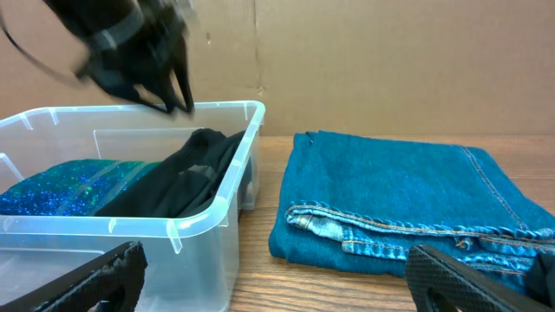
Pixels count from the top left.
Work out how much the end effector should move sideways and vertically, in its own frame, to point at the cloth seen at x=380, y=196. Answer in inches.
4.9in right; 4.5in down
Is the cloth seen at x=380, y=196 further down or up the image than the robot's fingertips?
up
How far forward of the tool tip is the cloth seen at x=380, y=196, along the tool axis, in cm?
~21.7cm
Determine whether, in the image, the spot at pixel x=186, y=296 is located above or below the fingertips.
below
